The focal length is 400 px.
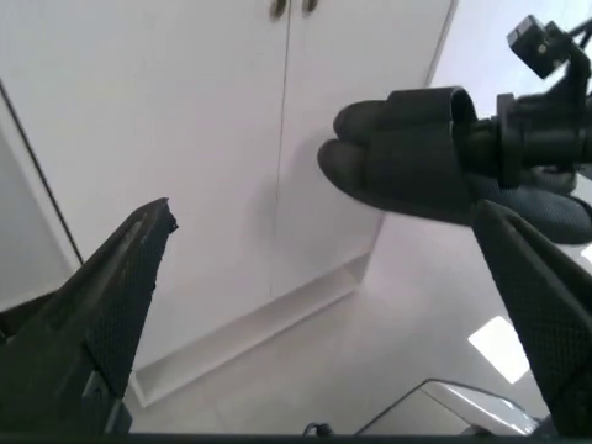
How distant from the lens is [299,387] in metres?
0.721

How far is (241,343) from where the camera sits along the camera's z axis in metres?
0.752

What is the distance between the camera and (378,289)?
0.885 m

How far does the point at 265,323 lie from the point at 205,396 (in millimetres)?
168

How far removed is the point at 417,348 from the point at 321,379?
206 mm

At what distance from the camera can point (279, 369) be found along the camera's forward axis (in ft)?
2.435

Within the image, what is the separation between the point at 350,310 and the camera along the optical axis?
2.765 ft

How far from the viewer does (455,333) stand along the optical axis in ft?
2.707

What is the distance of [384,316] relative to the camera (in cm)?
84.0

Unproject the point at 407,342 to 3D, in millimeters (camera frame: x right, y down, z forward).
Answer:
(224, 242, 804)

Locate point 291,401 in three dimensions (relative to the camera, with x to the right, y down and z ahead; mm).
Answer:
(-7, 317, 704)

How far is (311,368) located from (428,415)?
21.8 centimetres

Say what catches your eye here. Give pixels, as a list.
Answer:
- black slippers (417, 156)

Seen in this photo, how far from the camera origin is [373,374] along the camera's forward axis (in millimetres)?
750

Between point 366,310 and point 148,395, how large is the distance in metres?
0.448
